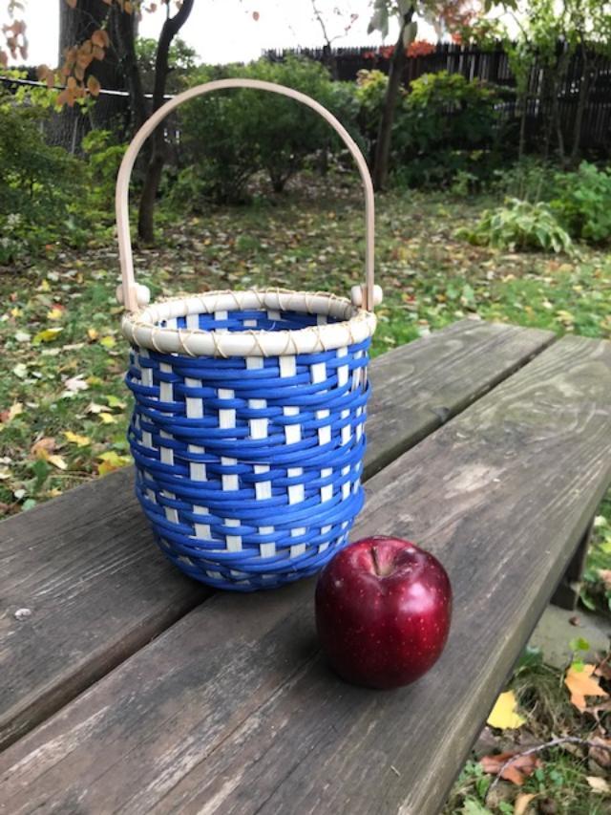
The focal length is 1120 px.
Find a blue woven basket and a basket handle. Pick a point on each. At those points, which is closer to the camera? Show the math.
Blue woven basket: pixel (247, 413), depth: about 63.7 cm
Basket handle: pixel (197, 93), depth: about 70.7 cm
Depths: 63.7 < 70.7
Answer: blue woven basket
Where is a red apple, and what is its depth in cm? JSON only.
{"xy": [383, 611], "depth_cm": 60.5}
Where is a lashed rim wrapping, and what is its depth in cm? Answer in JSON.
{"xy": [249, 340], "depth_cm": 62.3}
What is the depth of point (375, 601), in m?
0.607
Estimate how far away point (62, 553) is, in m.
0.743
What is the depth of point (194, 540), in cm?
66.4
